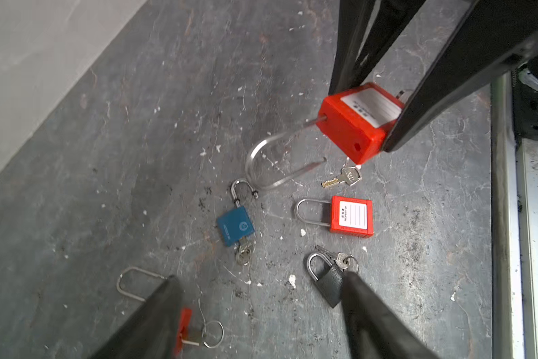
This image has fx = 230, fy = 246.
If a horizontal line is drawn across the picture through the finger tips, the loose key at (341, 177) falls above it.
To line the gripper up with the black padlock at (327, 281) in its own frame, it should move 74 mm to the right and 132 mm down.
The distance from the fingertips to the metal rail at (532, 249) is 329 mm.
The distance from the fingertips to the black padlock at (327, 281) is 183 mm.
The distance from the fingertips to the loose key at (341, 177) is 238 mm.
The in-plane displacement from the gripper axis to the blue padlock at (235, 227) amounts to 28 mm to the left and 108 mm down.
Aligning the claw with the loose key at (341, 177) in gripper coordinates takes 111 mm to the right and 68 mm down.
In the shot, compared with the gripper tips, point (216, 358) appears lower.
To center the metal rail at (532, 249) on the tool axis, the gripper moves 292 mm to the right and 101 mm down.
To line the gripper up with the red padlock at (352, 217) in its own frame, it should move 108 mm to the right and 86 mm down.
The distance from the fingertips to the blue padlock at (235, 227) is 192 mm.
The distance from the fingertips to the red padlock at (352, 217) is 200 mm.
